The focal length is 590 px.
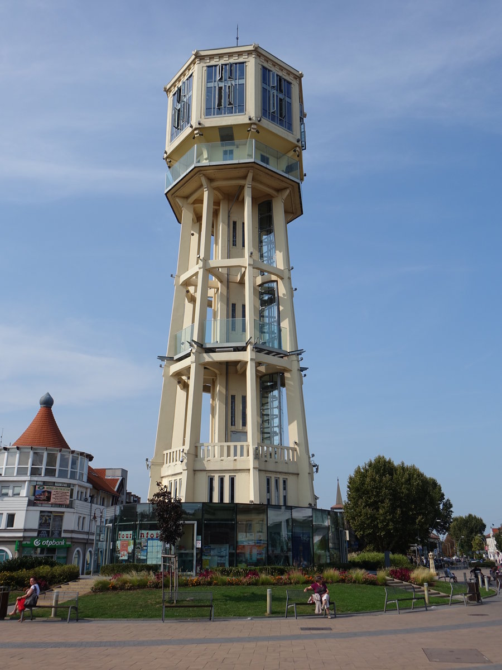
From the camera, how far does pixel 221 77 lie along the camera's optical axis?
3778cm

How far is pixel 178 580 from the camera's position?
952 inches

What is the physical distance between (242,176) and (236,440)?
1636 centimetres

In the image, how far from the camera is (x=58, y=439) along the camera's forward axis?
1984 inches

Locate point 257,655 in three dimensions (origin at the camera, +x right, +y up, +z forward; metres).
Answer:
(0.14, -6.88, 12.56)

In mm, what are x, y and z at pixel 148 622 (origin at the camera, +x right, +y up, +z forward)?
(-3149, -8798, 17906)

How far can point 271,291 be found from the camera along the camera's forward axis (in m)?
38.9

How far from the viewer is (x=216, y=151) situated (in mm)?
36062

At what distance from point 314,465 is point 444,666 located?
22022 millimetres

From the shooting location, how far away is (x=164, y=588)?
947 inches

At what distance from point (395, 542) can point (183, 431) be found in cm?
2961

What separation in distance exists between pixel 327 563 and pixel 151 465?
10974 millimetres

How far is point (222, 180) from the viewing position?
37188 mm

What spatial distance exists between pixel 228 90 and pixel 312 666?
34.2m

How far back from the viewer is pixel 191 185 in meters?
37.5

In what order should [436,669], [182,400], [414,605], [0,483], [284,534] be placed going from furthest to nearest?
[0,483]
[182,400]
[284,534]
[414,605]
[436,669]

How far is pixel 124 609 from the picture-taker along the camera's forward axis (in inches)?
788

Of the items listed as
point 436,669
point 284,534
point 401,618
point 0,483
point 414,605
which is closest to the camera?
point 436,669

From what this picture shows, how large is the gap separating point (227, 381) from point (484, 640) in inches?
918

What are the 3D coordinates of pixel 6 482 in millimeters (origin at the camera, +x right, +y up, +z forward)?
(-19773, -11927, 47312)

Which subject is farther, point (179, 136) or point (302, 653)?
point (179, 136)

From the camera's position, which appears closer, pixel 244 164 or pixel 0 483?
pixel 244 164
